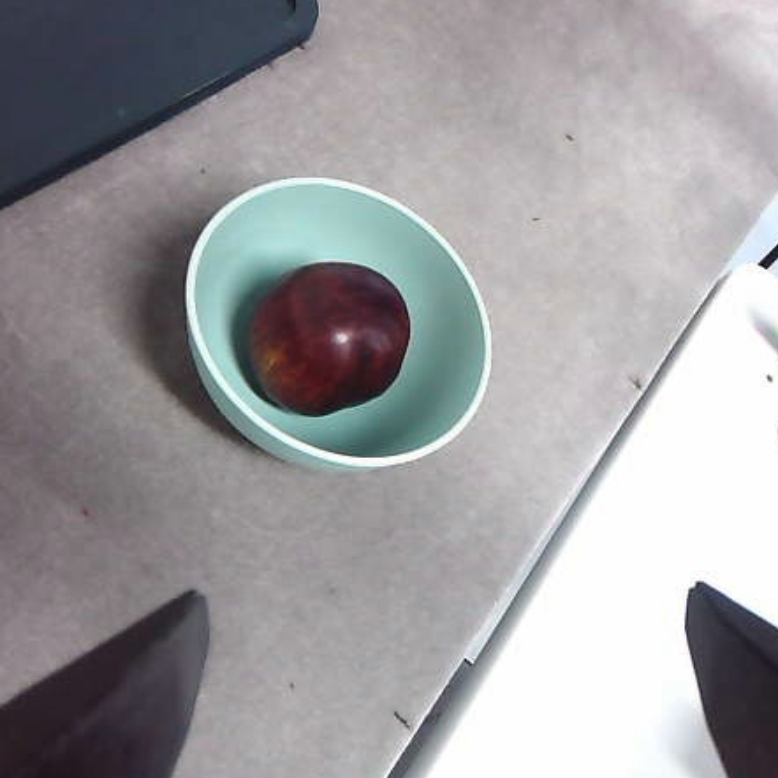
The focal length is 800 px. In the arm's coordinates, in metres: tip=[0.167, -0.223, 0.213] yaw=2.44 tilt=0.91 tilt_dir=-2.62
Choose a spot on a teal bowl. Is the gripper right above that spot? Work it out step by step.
Teal bowl: at (282, 226)
Going straight down, the gripper lands at: (232, 739)
Gap right in the picture ~ -0.010 m, ignoring height (the point only appears right of the landing spot because of the viewpoint)
Gap up in the picture ~ 0.192 m
Picture right, in the arm's axes = (cos(yaw), sin(yaw)) = (cos(2.44), sin(2.44)) = (-0.764, 0.645)
Picture up, in the arm's axes = (-sin(yaw), cos(yaw)) = (-0.645, -0.764)
Move = gap right * picture right + gap up * picture up = -0.010 * (-0.764, 0.645) + 0.192 * (-0.645, -0.764) = (-0.116, -0.153) m
New position = tip + move = (0.167, -0.223) + (-0.116, -0.153) = (0.051, -0.376) m
Distance to move = sqrt((-0.116)**2 + (-0.153)**2) = 0.192 m
Lined up (within 0.02 m)? 0.192 >= 0.02, so no
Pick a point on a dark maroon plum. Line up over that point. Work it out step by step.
Dark maroon plum: at (328, 331)
Going straight down, the gripper lands at: (232, 739)
Gap right in the picture ~ 0.007 m
Gap up in the picture ~ 0.131 m
Picture right, in the arm's axes = (cos(yaw), sin(yaw)) = (cos(2.44), sin(2.44)) = (-0.764, 0.645)
Picture up, in the arm's axes = (-sin(yaw), cos(yaw)) = (-0.645, -0.764)
Move = gap right * picture right + gap up * picture up = 0.007 * (-0.764, 0.645) + 0.131 * (-0.645, -0.764) = (-0.090, -0.096) m
New position = tip + move = (0.167, -0.223) + (-0.090, -0.096) = (0.077, -0.319) m
Distance to move = sqrt((-0.090)**2 + (-0.096)**2) = 0.132 m
Lined up already (within 0.02 m)? 0.132 >= 0.02, so no
